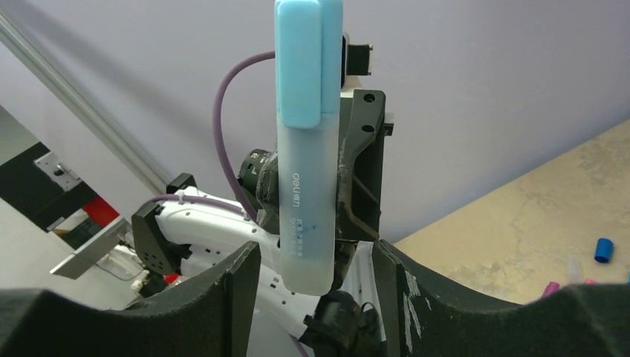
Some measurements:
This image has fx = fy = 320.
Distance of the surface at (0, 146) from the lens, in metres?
Approximately 1.003 metres.
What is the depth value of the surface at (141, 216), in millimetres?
The surface at (141, 216) sits about 385 millimetres away.
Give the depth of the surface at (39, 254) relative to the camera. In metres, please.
The depth is 1.807 metres.
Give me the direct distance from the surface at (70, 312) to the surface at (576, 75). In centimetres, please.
roughly 74.4 centimetres
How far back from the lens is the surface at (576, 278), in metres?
0.413 metres or so.
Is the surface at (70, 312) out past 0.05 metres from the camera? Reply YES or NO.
NO
